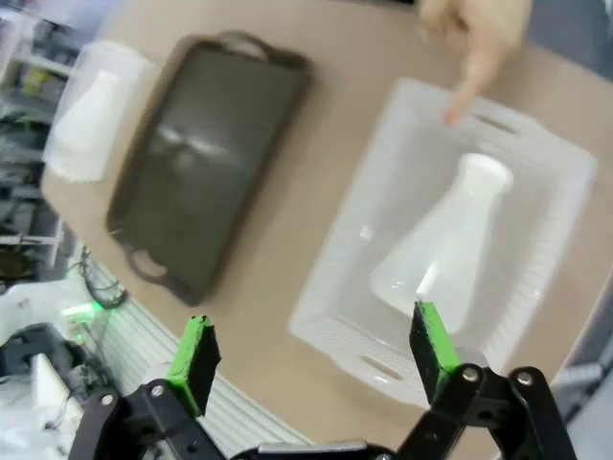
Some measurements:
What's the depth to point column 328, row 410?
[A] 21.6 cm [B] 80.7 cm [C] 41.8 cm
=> C
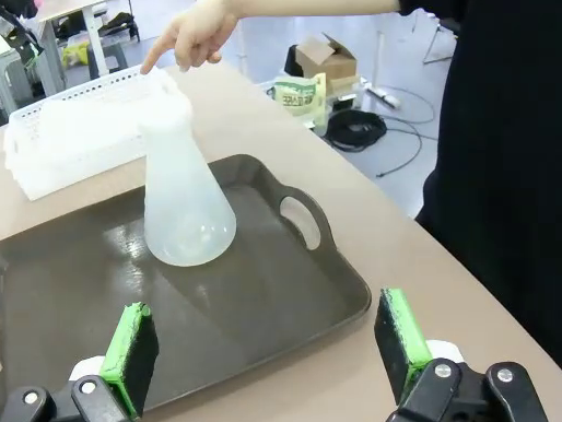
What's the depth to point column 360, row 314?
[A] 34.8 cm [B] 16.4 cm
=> A
